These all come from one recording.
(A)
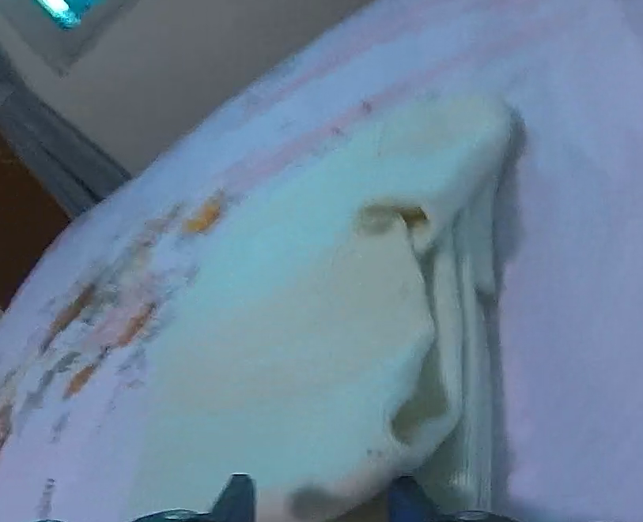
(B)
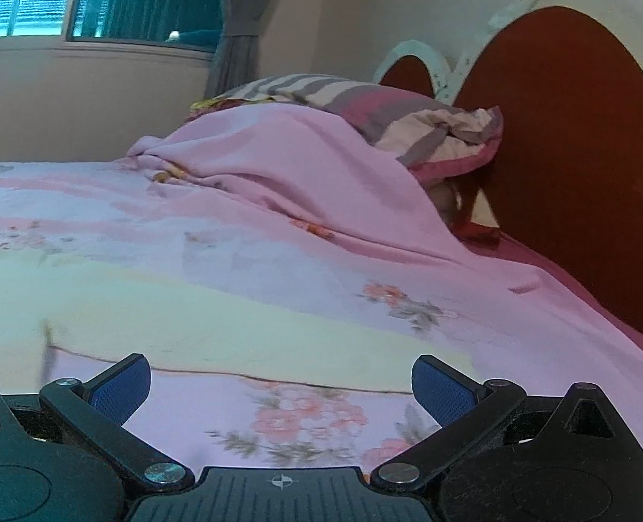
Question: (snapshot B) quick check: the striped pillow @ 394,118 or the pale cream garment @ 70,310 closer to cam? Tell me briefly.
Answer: The pale cream garment, it seems.

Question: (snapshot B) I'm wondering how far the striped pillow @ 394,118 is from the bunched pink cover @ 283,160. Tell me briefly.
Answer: Close to 0.232 meters.

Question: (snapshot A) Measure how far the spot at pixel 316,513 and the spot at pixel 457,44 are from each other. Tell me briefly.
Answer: Somewhere around 0.421 meters.

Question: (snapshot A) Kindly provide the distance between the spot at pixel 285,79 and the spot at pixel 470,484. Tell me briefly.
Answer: Approximately 0.797 meters.

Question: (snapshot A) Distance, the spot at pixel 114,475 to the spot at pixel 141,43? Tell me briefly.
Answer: Around 1.721 meters.

